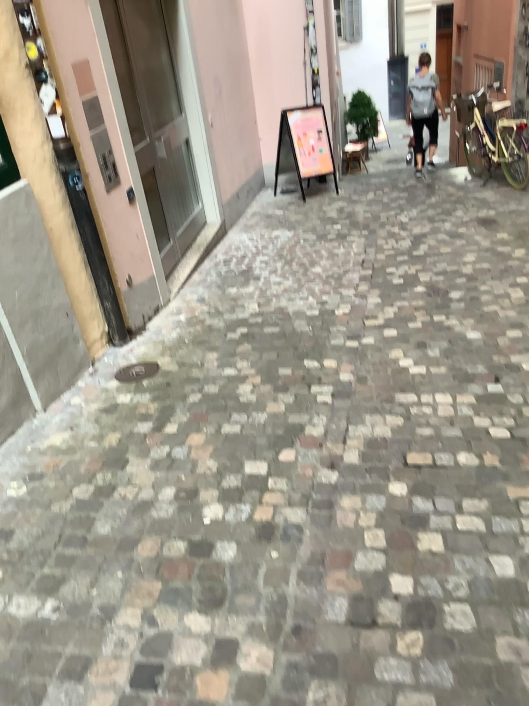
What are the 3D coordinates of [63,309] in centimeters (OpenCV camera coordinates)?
(-112, -20, 327)

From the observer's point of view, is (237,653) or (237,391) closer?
(237,653)

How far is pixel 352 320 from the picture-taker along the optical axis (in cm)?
376

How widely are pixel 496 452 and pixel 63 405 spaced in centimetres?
210

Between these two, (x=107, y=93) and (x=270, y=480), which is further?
(x=107, y=93)

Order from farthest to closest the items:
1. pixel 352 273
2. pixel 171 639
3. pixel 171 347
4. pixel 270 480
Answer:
1. pixel 352 273
2. pixel 171 347
3. pixel 270 480
4. pixel 171 639

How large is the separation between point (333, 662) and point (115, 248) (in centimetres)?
297

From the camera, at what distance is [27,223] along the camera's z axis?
117 inches

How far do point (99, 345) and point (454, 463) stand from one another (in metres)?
2.23

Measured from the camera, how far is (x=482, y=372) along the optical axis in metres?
2.94

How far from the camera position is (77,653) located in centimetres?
164

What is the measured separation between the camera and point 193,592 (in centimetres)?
181

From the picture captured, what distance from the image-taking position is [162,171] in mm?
4750

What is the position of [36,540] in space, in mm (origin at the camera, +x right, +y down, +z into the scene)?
(-804, 689, 2064)

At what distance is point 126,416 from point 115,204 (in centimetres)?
164

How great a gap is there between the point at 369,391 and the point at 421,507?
2.87ft

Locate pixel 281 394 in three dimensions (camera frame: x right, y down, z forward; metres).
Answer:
(0.09, 0.25, 2.94)

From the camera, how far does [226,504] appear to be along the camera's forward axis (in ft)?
7.19

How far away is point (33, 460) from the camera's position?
8.39ft

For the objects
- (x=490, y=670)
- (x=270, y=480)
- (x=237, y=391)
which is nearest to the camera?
(x=490, y=670)

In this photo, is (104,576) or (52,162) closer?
(104,576)

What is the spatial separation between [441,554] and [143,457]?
128cm

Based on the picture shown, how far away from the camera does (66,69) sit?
332 cm
